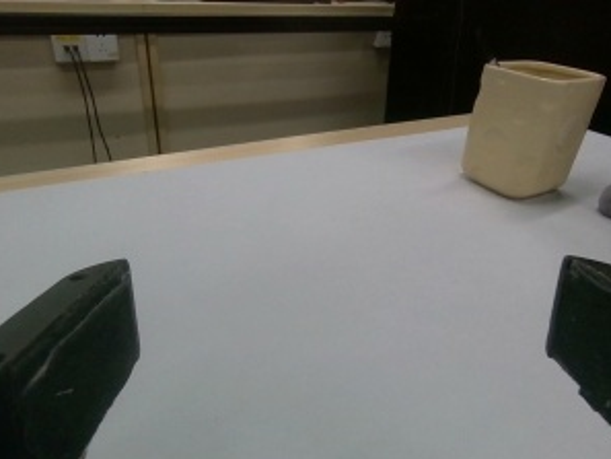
Q1. In a horizontally flipped copy of this photo, which side would the socket at <97, 46> be on compared with the cup at <540, 97>, left or right?
A1. right

Q2. Nudge the socket at <97, 46> a little rightward in the picture: are the cup at <540, 97> and the socket at <97, 46> then further apart or closer together?
A2. closer together

